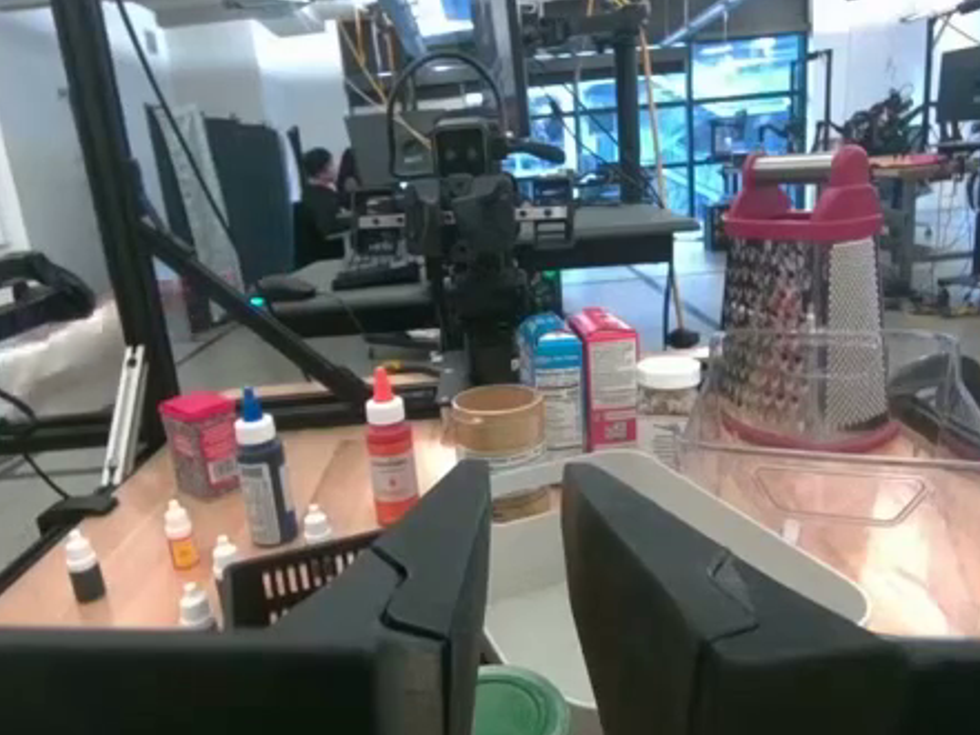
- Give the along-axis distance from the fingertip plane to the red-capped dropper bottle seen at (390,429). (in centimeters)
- Around 37.7 cm forward.
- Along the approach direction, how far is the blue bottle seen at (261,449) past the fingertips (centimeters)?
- It's 36.1 cm.
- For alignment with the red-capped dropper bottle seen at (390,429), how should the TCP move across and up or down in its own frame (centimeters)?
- It's 7.0 cm left and 17.1 cm down.
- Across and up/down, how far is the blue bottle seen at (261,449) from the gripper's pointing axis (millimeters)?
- Shift 160 mm left and 180 mm down.
